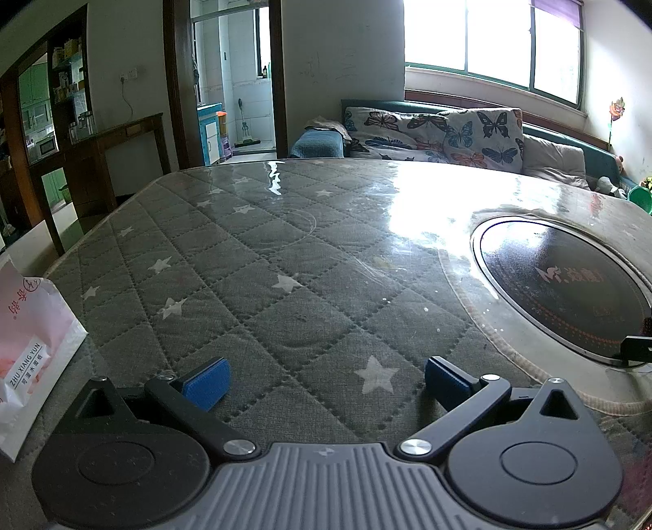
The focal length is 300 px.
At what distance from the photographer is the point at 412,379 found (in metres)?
0.15

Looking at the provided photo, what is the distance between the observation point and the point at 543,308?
0.20m

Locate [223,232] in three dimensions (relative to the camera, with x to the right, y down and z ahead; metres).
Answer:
(-0.107, -0.055, 0.294)

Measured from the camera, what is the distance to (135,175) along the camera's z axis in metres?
1.98

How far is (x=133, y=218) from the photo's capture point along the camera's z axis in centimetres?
34.8

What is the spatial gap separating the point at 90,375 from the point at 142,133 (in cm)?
205.9

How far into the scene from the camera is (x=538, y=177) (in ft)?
4.77

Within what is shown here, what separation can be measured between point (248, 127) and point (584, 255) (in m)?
4.42

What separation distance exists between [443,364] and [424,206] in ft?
0.84

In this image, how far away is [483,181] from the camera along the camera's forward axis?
0.43 m

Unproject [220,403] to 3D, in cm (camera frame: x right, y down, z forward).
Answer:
(-5.7, 6.1, 14.4)

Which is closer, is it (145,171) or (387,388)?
(387,388)

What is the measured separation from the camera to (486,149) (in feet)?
4.95

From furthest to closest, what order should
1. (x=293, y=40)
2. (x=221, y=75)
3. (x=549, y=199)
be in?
(x=221, y=75) > (x=293, y=40) > (x=549, y=199)

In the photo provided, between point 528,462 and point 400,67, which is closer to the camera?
point 528,462

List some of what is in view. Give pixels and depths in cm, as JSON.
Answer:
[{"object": "hob", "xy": [571, 294], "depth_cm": 20.8}, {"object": "grey quilted star-print table cover", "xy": [265, 265], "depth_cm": 24.3}]

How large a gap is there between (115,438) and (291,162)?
0.52 meters

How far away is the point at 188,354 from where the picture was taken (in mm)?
170
